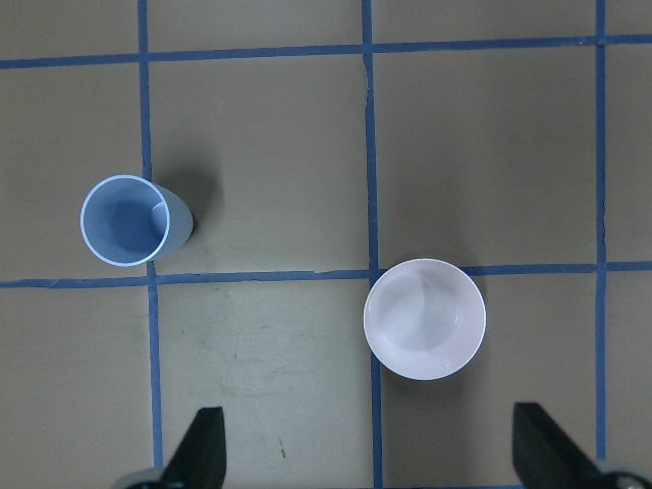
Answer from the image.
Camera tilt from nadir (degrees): 3
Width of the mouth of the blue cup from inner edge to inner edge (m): 0.072
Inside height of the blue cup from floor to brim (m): 0.101
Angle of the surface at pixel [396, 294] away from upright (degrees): 78
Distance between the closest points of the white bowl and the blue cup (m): 0.188
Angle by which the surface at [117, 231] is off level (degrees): 84
